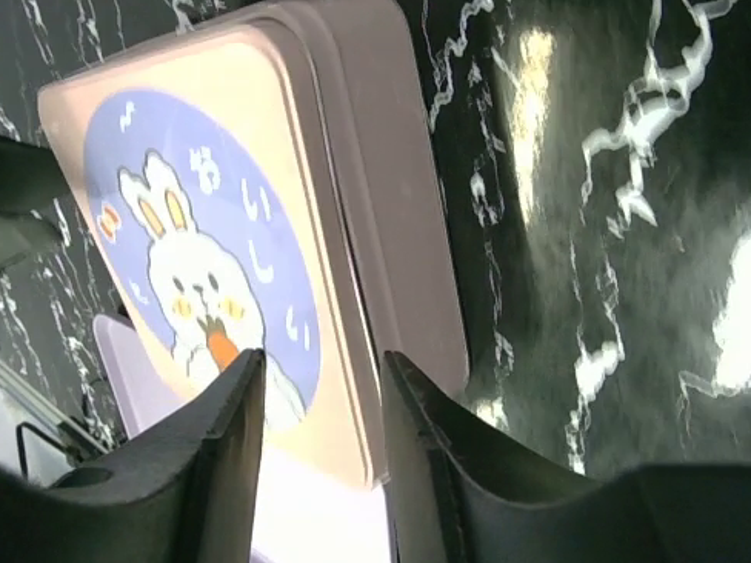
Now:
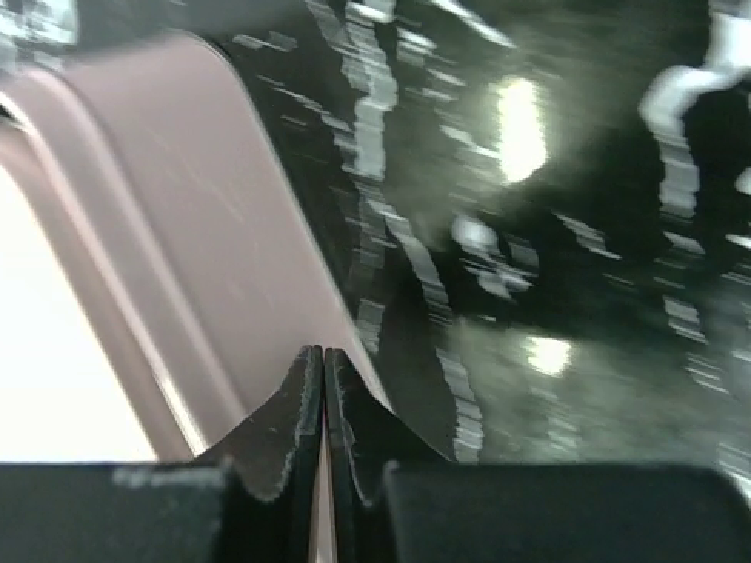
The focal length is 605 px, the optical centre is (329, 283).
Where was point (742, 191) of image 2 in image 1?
[616, 202]
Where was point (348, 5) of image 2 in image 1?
[446, 41]
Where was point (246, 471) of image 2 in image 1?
on the gripper
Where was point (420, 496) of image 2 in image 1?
on the gripper
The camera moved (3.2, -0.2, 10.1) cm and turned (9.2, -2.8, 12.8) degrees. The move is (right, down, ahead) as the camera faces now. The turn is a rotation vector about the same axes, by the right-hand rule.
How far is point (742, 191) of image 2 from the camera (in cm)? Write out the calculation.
Match in image 1: (616, 202)
Lens distortion: small
Without the rotation = (616, 202) rotated by (-9.2, 2.8, -12.8) degrees = (633, 233)
Disparity in x = 633 − 742 = -109 px
Pixels from centre = 633 − 329 = 304 px
Depth = (focal length × move right − pixels from centre × move ahead) ÷ disparity = (605 × 3.2 − 304 × 10.1) ÷ (-109) = (1936 − 3070.4) ÷ (-109) = -1134.4 ÷ (-109) = 10.4 cm
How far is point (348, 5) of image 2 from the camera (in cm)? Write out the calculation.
Match in image 1: (446, 41)
Lens distortion: small
Without the rotation = (446, 41) rotated by (-9.2, 2.8, -12.8) degrees = (426, 124)
Disparity in y = 124 − 5 = 119 px
Pixels from centre = 124 − 283 = -159 px
Depth = (focal length × move down − pixels from centre × move ahead) ÷ disparity = (605 × (-0.2) − (-159) × 10.1) ÷ 119 = (-121 − (-1605.9)) ÷ 119 = 1484.9 ÷ 119 = 12.5 cm
